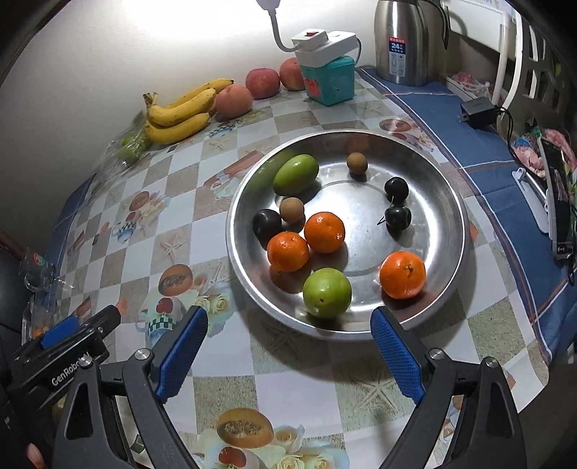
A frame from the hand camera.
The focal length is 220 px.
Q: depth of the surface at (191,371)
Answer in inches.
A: 7.1 inches
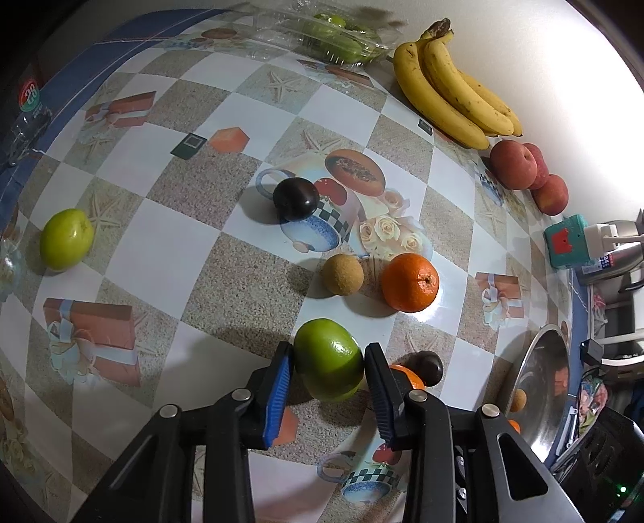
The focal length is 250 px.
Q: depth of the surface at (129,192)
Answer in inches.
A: 5.0 inches
